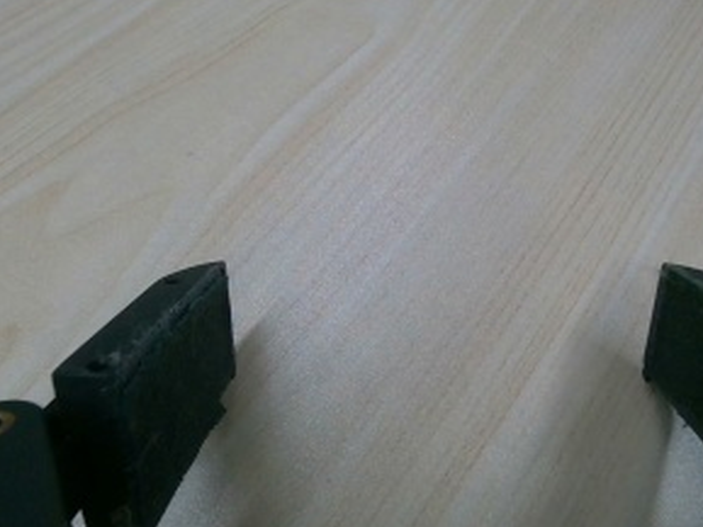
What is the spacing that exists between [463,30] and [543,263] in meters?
0.076

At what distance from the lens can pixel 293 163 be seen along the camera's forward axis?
0.422ft

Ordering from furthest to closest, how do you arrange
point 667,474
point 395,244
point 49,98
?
point 49,98 → point 395,244 → point 667,474

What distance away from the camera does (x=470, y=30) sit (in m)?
0.148

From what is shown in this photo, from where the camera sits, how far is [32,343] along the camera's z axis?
0.111m

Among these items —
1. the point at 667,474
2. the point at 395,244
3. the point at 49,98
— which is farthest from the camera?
the point at 49,98

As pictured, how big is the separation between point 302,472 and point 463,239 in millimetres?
58

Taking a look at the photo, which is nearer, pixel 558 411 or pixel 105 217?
pixel 558 411

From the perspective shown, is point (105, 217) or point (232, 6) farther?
point (232, 6)

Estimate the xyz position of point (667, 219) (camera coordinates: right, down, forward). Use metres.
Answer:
(0.073, -0.010, 0.116)

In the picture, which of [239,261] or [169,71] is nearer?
[239,261]

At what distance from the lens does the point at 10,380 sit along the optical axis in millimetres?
108

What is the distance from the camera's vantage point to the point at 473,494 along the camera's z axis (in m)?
0.092

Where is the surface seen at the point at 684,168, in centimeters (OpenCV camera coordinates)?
(8.1, -2.3, 12.2)

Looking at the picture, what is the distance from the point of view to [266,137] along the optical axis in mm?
133

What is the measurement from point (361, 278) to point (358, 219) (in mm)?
15

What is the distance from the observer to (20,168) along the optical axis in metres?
0.133

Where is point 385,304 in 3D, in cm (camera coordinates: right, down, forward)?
(0.7, 0.9, 11.0)

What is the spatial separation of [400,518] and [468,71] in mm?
111

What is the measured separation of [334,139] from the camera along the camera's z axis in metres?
0.131

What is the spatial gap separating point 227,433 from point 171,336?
3.5cm

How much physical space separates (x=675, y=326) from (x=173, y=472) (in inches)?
3.05

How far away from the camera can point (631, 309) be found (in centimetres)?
10.6
